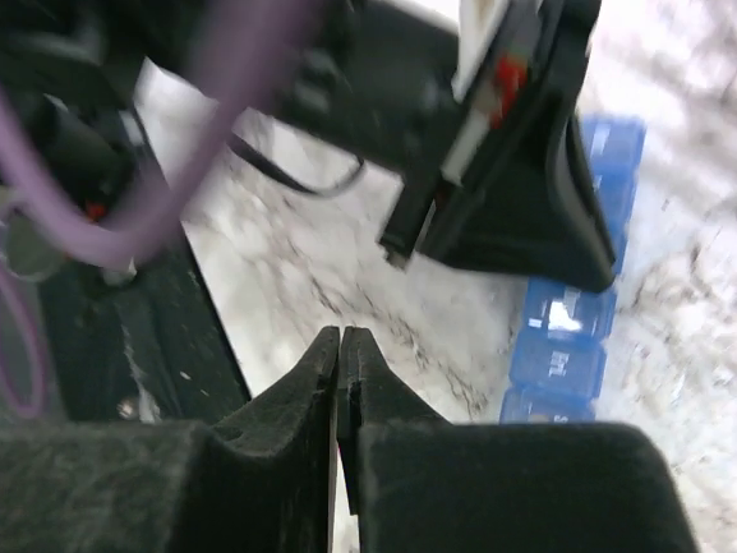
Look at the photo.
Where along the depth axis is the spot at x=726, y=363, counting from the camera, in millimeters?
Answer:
226 millimeters.
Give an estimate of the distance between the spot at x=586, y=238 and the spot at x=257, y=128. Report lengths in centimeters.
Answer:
24.7 centimeters.
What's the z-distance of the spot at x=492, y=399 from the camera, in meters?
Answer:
0.254 meters.
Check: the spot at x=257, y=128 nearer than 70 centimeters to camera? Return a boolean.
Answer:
True
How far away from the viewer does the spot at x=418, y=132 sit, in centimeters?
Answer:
16.4 centimeters.
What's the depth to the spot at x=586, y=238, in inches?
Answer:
7.7 inches.
